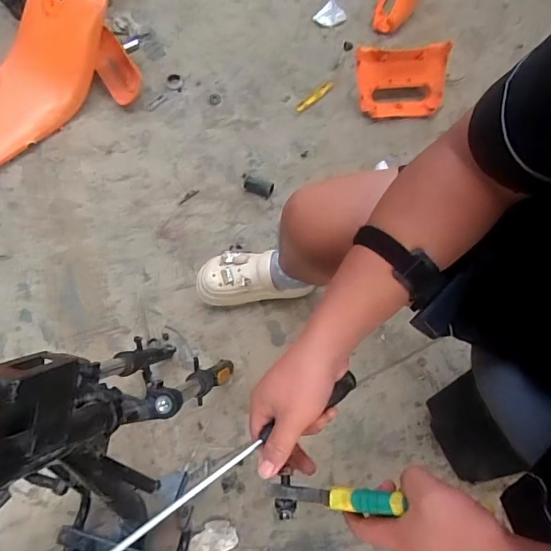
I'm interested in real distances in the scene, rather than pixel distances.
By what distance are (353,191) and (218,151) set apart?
782 millimetres

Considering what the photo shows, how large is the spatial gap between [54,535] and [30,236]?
69.5cm

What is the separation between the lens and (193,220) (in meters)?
1.172

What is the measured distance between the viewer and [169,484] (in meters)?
0.640

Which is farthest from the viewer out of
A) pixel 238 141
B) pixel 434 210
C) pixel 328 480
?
pixel 238 141

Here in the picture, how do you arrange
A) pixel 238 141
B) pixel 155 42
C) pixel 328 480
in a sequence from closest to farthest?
pixel 328 480
pixel 238 141
pixel 155 42

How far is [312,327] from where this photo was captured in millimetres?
438

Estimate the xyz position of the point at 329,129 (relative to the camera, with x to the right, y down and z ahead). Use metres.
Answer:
(0.149, -0.403, 1.273)

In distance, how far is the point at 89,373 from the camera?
652mm

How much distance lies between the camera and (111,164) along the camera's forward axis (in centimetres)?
126.3

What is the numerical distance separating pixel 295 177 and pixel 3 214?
29.94 inches

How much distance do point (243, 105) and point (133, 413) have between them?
38.93 inches

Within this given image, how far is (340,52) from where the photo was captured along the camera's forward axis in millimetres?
1408

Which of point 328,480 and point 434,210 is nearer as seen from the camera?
point 434,210

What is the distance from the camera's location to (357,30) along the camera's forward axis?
4.686 ft

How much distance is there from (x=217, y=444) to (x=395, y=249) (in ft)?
2.163

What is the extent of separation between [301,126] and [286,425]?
1.038 m

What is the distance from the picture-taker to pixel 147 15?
1.468 metres

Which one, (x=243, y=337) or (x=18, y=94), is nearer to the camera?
(x=243, y=337)

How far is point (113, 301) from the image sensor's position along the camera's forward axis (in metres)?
1.068

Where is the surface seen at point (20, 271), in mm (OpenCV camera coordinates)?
(-627, -9, 1129)

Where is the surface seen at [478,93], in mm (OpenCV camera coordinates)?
(555, -499, 1260)
